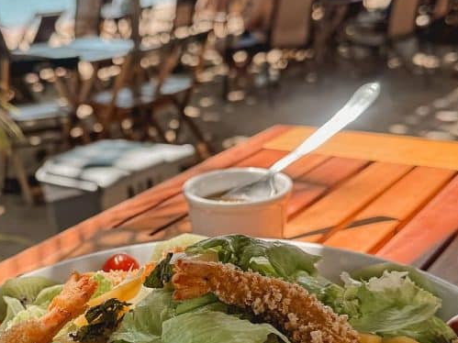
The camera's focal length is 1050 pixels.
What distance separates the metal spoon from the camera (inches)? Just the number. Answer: 21.6
